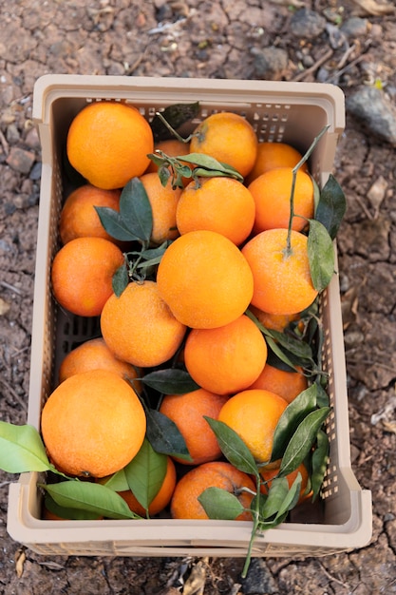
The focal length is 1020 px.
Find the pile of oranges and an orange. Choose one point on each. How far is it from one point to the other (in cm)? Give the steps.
Pile of oranges: at (179, 301), depth ≈ 81.2 cm
Orange: at (93, 424), depth ≈ 80.6 cm
Offset across the image ≈ 11.7 cm
Depth offset = 81.2 - 80.6 = 0.6 cm
Straight-line distance = sqrt(offset across the image^2 + depth offset^2) = sqrt(11.7^2 + 0.6^2) = 11.7 cm
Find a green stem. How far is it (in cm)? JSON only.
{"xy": [293, 186], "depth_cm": 80.3}
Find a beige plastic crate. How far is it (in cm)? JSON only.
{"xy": [68, 330], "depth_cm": 98.0}
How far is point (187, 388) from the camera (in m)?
0.888
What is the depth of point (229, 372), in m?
0.839
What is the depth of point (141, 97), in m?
0.939
